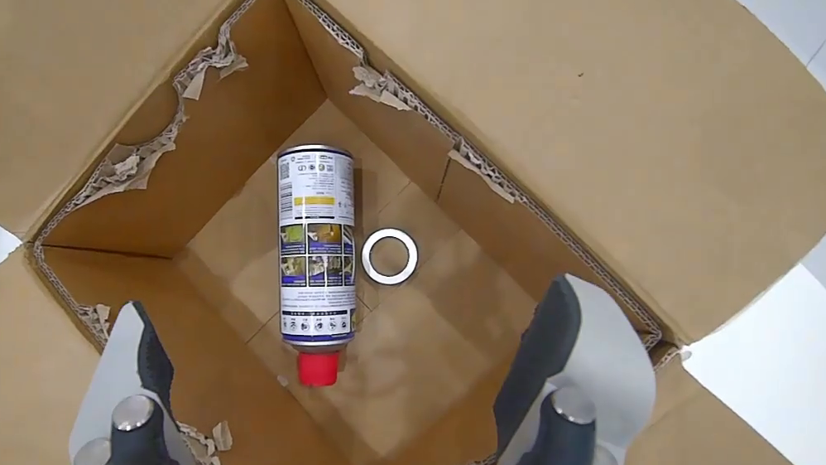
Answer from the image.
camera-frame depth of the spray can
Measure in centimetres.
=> 31.7 cm.
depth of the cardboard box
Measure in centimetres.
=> 18.8 cm.
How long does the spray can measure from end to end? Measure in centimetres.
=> 19.9 cm.
